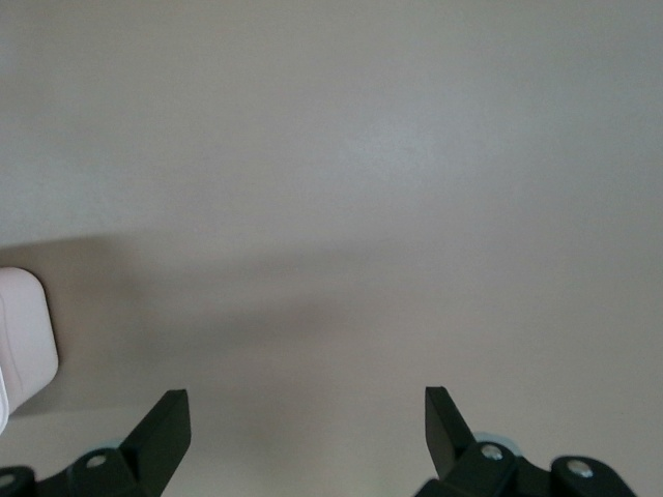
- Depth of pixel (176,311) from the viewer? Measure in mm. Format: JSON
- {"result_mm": 623}
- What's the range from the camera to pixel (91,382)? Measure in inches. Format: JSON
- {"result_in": 25.3}
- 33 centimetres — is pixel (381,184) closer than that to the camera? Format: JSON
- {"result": false}
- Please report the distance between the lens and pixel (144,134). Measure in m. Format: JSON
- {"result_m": 0.587}
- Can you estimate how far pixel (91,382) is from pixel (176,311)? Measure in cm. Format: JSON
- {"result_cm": 19.1}
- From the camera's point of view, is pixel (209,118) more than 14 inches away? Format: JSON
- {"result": true}
